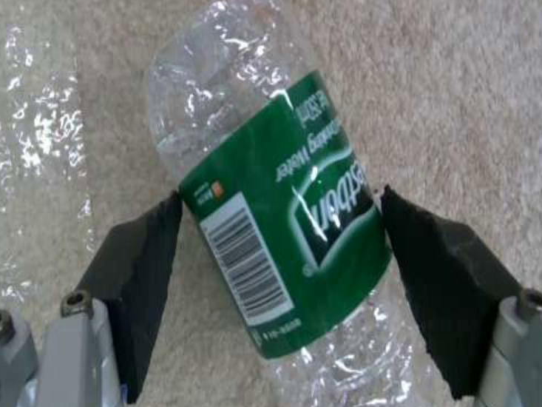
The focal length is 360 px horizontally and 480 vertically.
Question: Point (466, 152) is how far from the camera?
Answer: Depth: 203 millimeters.

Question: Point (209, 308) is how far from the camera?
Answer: Depth: 139 millimeters.

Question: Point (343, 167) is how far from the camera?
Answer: Depth: 119 millimeters.

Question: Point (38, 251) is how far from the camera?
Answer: Depth: 119 millimeters.

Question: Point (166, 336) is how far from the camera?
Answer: Depth: 132 millimeters.

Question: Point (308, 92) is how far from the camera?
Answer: Depth: 114 millimeters.

